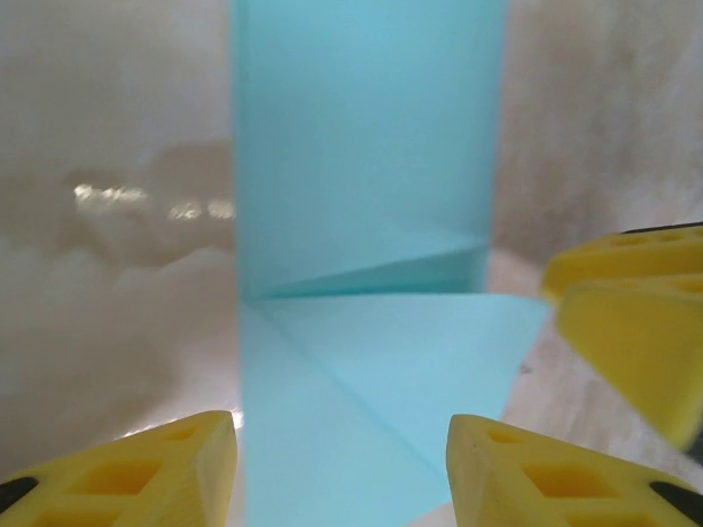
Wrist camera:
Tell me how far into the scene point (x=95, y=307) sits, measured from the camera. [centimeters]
I'd estimate 9.0 centimeters.
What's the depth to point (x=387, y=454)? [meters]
Depth: 0.152 meters.
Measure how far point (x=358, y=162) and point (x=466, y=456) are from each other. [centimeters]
Somewhere around 7.9 centimeters.
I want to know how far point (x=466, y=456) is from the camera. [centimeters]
Around 8.2 centimeters.
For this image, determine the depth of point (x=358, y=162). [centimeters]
I'd say 12.5 centimeters.
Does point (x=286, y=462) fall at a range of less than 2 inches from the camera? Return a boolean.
false
